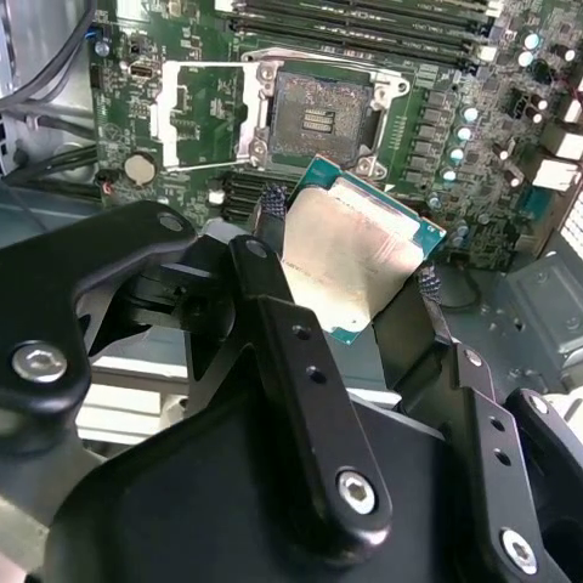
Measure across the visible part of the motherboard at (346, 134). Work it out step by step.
Actual span ~ 28.8 cm
Edges: (97, 134), (542, 134)
Span in pixels = 542 - 97 = 445 px
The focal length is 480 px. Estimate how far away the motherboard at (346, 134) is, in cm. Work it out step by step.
Distance = focal length * actual span / span in pixels = 480 * 28.8 / 445 = 31.1 cm
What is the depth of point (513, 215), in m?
0.341
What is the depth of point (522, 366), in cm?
27.1
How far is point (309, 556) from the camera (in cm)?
5.8
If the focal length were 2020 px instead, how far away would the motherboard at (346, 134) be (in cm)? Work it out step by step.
Distance = focal length * actual span / span in pixels = 2020 * 28.8 / 445 = 130.7 cm
